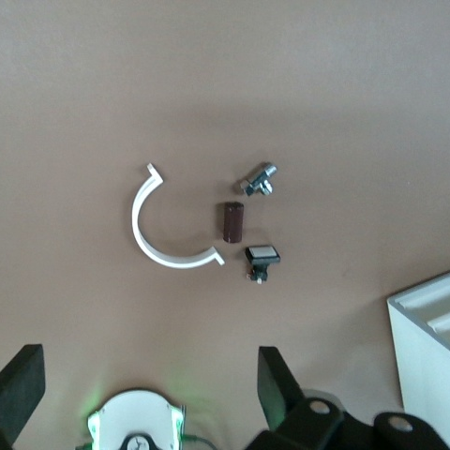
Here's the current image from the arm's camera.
Question: How far is the fingertip position from the white C-shaped plastic clip located at x=199, y=260?
Answer: 16.9 inches

